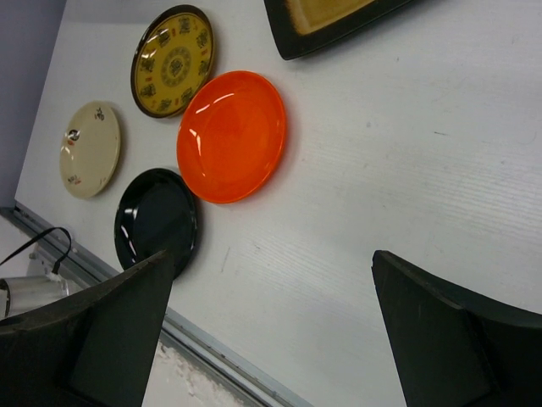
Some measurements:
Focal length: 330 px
Of the white desk @ column 382, row 169 and the round orange plate @ column 233, row 136, which sits deeper in the scene? round orange plate
distance the white desk @ column 382, row 169 and the round orange plate @ column 233, row 136
(in cm) Digits only. 17.2
quick check: the surface at column 25, row 339 or the surface at column 218, row 42 closer to cam? surface at column 25, row 339
What distance separates the surface at column 299, row 333 from the surface at column 447, row 230? (in cm) Digits only. 16.5
Which is closer to the camera if you compare the surface at column 443, row 183 and the surface at column 243, row 90? surface at column 443, row 183
Say how far the surface at column 218, row 42 is from the surface at column 103, row 348. (in cm) Digits only. 40.3
please estimate depth for the surface at column 103, row 348
(in cm) Digits only. 8.8
Based on this photo, what's the distance between the surface at column 443, row 183 and the surface at column 243, row 90? (in cm) Digits only. 23.1
